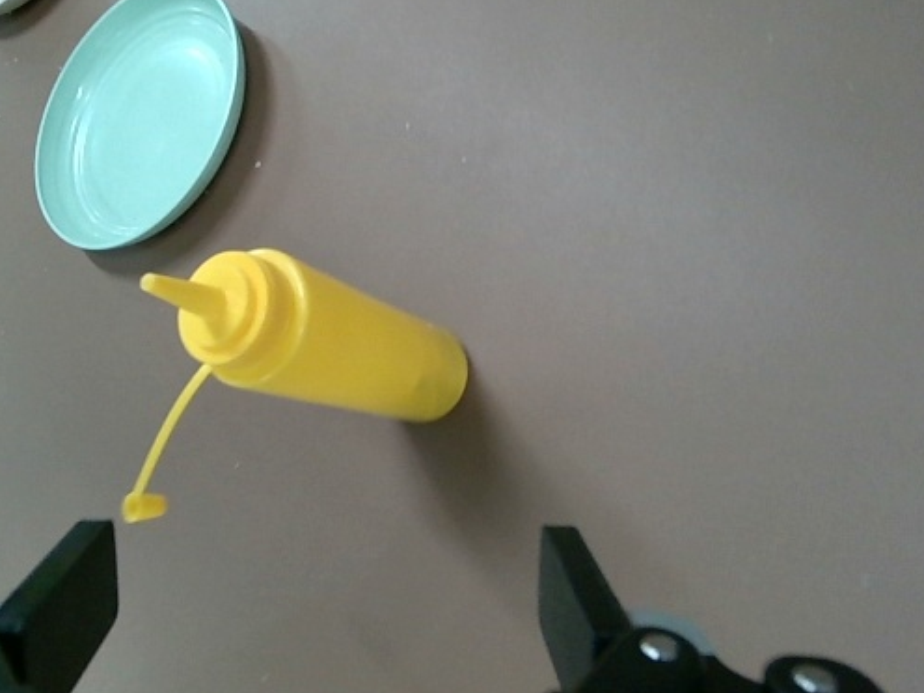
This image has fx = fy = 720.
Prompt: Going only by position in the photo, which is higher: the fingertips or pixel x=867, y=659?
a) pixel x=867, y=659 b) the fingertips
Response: b) the fingertips

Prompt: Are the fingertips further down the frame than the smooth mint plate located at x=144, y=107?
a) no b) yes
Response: b) yes

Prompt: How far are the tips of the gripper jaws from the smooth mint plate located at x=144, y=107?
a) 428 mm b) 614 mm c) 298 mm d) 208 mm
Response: a) 428 mm

